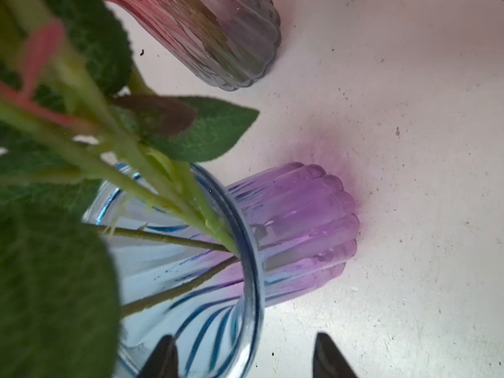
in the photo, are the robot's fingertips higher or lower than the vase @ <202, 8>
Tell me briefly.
In the photo, the robot's fingertips appear lower than the vase @ <202, 8>.
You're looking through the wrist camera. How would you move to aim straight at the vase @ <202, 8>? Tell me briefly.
Roughly 0.9 inches to the left and 2.7 inches up.
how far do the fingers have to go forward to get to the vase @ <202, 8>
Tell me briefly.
8.5 inches along the approach axis.
